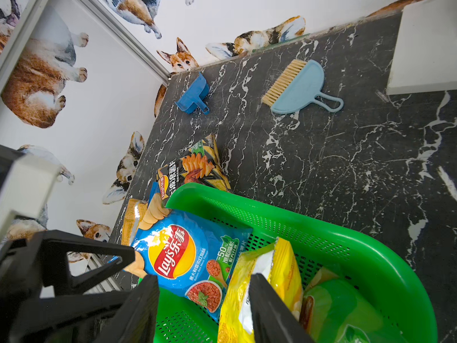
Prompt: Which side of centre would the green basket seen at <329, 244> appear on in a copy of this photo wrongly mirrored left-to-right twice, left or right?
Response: right

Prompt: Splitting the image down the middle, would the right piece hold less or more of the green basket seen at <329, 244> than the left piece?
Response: more

